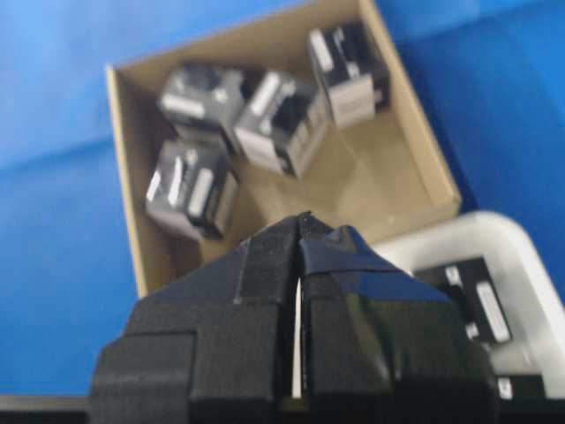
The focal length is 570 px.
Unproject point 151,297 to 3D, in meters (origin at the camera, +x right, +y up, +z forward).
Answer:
(-0.020, -0.012, 0.091)

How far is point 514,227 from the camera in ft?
1.278

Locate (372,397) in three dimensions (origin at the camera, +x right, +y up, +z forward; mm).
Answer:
(13, -24, 78)

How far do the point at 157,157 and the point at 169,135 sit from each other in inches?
0.93

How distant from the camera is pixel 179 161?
0.434m

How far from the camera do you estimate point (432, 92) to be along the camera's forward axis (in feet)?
1.570

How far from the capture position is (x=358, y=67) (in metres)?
0.441

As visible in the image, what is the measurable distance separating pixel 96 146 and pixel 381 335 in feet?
1.578

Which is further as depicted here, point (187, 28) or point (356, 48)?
point (187, 28)

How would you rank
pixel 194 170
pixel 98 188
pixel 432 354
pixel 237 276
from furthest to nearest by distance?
pixel 98 188, pixel 194 170, pixel 237 276, pixel 432 354

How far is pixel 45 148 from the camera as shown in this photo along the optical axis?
0.528 meters

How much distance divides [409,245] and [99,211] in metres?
0.265

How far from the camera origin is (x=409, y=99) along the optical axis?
0.406 metres

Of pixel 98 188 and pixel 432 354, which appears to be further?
pixel 98 188

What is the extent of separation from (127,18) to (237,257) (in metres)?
0.524

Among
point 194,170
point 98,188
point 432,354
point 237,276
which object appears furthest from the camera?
point 98,188

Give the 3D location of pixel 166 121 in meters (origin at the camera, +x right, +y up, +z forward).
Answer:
(-0.100, 0.088, 0.509)

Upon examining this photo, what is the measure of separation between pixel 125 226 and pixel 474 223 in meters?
0.277

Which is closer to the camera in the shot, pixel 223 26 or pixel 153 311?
pixel 153 311

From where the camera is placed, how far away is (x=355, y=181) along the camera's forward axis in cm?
45.9

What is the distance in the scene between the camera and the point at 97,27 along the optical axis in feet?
1.887

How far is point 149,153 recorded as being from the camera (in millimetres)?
483

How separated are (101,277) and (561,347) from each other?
341 millimetres
